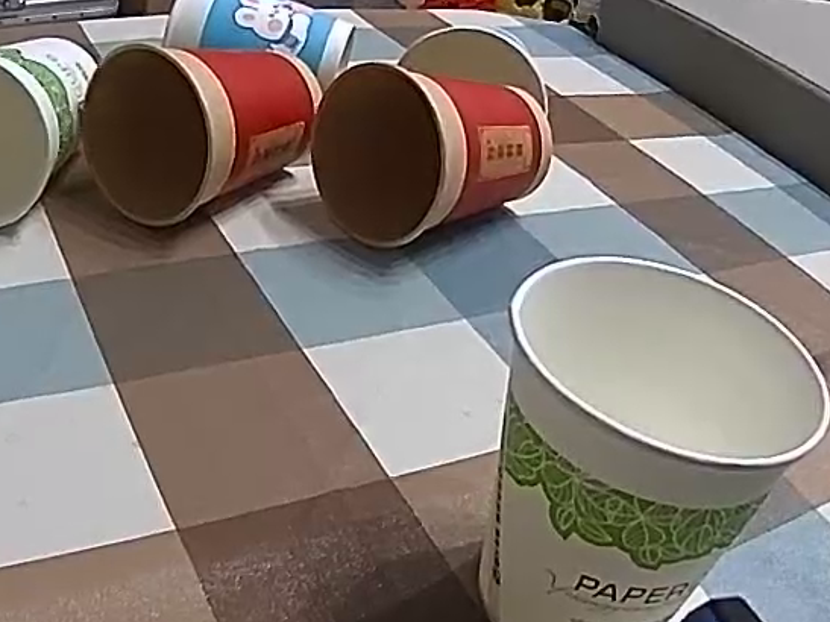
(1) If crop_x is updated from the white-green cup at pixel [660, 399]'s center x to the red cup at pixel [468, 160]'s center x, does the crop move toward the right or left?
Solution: Left
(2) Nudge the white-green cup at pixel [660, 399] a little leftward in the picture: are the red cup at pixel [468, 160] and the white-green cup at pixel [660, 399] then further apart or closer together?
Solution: Closer together
